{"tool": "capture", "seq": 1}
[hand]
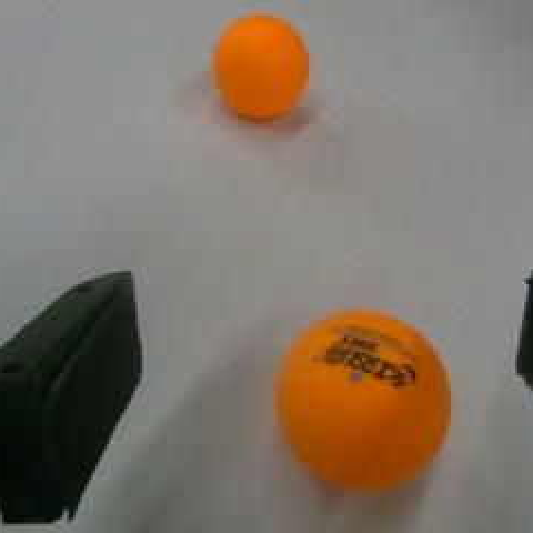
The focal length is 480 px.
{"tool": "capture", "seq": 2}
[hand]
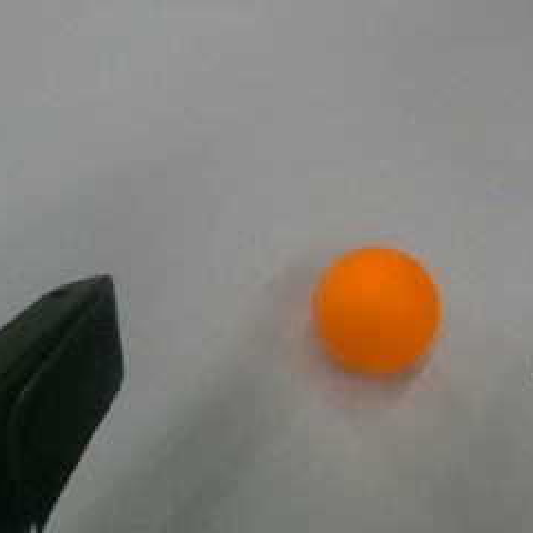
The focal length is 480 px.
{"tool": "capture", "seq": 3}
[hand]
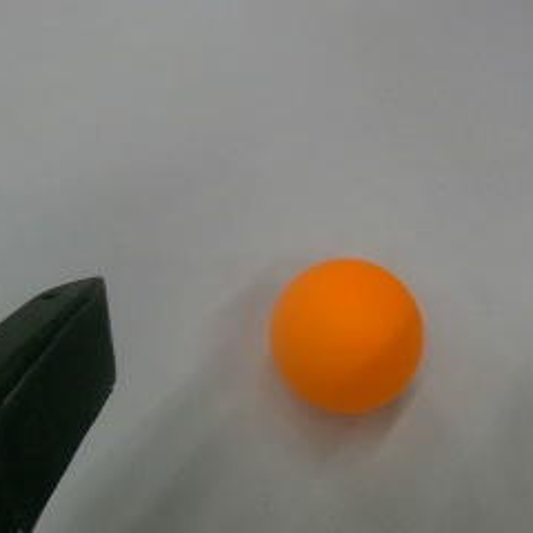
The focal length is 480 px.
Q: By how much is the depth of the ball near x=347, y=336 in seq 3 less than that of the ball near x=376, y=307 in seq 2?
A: 27 mm.
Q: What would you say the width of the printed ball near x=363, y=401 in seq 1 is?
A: 37 mm.
